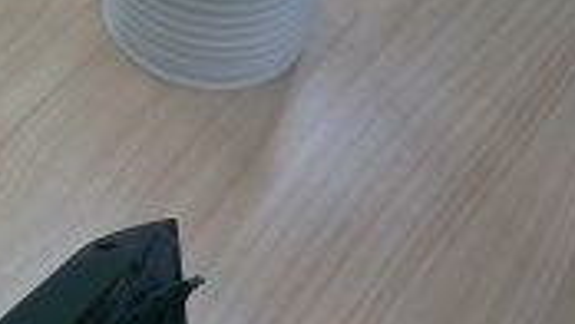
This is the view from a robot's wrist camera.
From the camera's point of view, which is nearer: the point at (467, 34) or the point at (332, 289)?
The point at (332, 289).
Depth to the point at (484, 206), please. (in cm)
24.8 cm.
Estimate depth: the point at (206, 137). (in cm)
24.6 cm.
